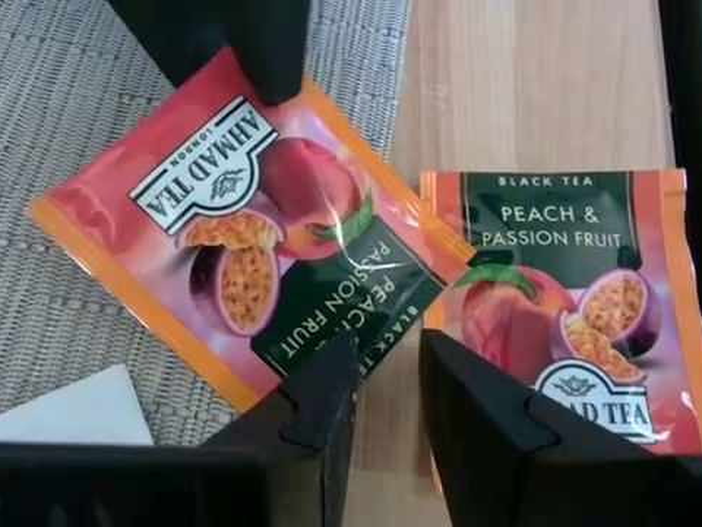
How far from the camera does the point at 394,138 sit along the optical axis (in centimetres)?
12.4

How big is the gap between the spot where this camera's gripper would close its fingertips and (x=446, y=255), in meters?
0.028

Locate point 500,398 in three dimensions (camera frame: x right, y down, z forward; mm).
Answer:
(22, 20, 72)

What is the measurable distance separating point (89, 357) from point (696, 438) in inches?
5.22

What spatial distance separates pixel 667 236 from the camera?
0.117 metres

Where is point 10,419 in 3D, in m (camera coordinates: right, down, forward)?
(-0.069, 0.032, 0.092)

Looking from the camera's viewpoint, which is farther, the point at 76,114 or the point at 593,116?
the point at 593,116

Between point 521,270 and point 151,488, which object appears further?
point 521,270

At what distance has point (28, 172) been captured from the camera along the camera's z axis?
0.109m

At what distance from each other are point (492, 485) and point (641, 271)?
74 millimetres

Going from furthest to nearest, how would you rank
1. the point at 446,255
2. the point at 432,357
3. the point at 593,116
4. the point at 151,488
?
the point at 593,116, the point at 446,255, the point at 432,357, the point at 151,488

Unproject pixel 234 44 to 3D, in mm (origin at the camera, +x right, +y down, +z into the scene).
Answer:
(-22, -42, 90)

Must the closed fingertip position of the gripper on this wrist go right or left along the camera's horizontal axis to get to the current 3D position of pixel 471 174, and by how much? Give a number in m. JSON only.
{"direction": "right", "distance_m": 0.025}

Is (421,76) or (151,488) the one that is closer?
(151,488)

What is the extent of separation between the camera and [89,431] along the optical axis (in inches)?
3.67

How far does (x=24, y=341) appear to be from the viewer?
98mm

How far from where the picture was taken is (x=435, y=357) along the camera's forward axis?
0.088 metres

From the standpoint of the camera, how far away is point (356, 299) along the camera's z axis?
0.104m

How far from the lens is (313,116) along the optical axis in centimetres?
11.0

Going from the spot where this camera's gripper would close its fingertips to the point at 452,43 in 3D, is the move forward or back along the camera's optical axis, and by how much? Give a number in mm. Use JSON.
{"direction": "forward", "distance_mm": 25}

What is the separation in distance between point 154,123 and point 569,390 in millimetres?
107

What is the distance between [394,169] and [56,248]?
0.083 meters

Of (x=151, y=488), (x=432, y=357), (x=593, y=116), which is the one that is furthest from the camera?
(x=593, y=116)

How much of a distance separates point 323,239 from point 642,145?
95mm

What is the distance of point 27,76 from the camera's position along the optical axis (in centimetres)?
11.5

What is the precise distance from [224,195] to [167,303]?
2.7 cm

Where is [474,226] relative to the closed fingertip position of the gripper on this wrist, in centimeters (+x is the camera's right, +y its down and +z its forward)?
(2.5, -2.9, 0.5)
